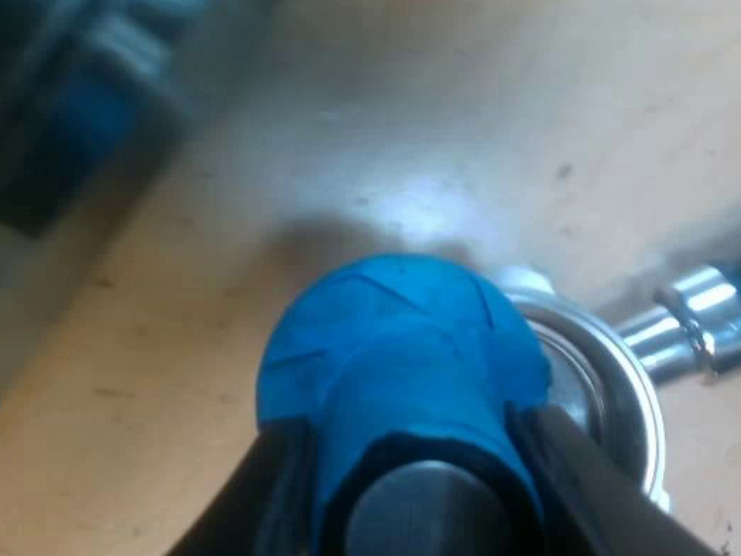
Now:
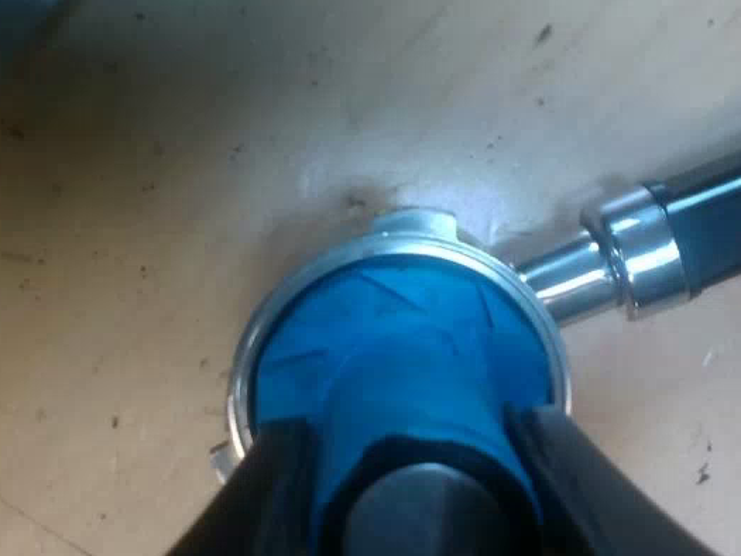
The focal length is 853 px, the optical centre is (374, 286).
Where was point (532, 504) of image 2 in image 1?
on the gripper
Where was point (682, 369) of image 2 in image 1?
[702, 456]
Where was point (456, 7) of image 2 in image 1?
[486, 152]
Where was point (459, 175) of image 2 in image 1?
hidden
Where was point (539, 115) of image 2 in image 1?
[564, 240]
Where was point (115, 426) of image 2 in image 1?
hidden
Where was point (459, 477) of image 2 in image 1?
moved
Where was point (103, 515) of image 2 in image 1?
out of view
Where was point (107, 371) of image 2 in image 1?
[192, 489]
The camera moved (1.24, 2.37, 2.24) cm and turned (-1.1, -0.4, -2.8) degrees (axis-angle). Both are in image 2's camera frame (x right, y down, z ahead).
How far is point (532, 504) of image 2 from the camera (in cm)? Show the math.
Match in image 1: it moves with the camera, so can't triangulate
Depth ≈ 9.2 cm
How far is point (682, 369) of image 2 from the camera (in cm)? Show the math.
Match in image 1: (702, 456)
Lens distortion: small
Corrected for the turn = (702, 456) rotated by (1.1, 0.4, 2.8) degrees = (699, 455)
Parallax in y = 455 − 369 = 86 px
Pixels from centre = 455 − 286 = 169 px
Depth = (focal length × move down − pixels from centre × move ahead) ÷ parallax = (853 × 2.37 − 169 × 2.24) ÷ 86 = (2021.61 − 378.56) ÷ 86 = 1643.05 ÷ 86 = 19.1 cm
